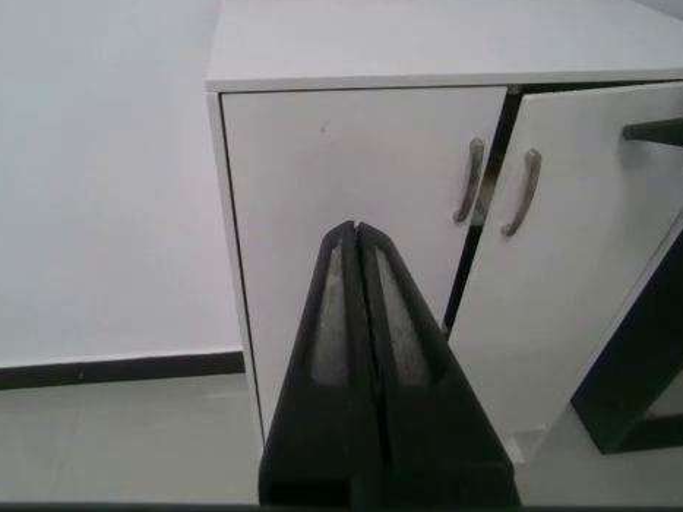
Give the depth of pixel (x=253, y=38) relative to the camera. Answer in centimeters.
Answer: About 51.2 cm
is pixel (x=600, y=324) nearer to camera compared to pixel (x=275, y=228)
Answer: No
how far away is pixel (x=120, y=403) from the camera in this shot
Answer in centimeters.
Answer: About 109.4 cm
What's the distance between pixel (x=275, y=228) and pixel (x=553, y=53)? Answer in centimeters.
Answer: About 34.7 cm
